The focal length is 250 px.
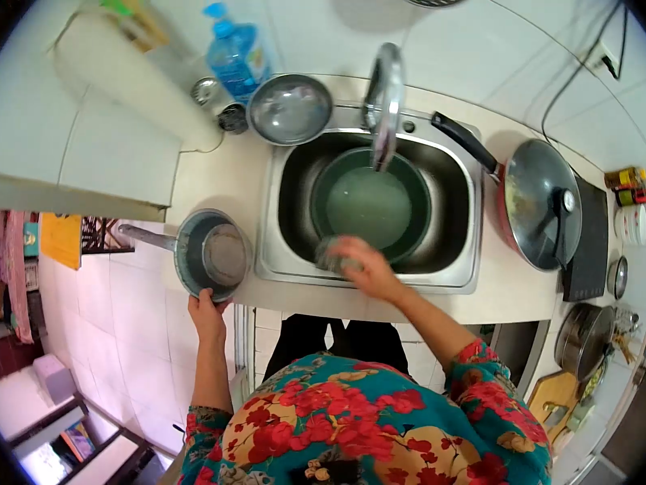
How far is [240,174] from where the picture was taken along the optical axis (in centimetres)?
50.2

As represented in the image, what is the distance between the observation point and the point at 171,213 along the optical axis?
513mm

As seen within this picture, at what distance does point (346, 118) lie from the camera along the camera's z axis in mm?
430

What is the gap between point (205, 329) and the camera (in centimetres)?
38.1

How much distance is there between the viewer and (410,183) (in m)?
0.563

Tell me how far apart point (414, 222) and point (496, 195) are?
0.702ft

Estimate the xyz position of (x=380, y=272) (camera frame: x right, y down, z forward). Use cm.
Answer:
(9.3, 4.8, 39.4)

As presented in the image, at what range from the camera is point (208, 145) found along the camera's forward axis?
502 mm

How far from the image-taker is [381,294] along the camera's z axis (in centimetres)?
39.3

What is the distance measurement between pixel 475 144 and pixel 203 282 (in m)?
0.603

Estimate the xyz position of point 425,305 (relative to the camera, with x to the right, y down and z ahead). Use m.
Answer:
(0.164, 0.101, 0.367)

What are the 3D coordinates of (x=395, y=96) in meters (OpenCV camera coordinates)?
(0.066, -0.135, 0.195)

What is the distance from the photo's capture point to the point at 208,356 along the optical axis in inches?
14.31

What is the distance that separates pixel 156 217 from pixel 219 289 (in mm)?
242

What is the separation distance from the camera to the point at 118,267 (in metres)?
1.185
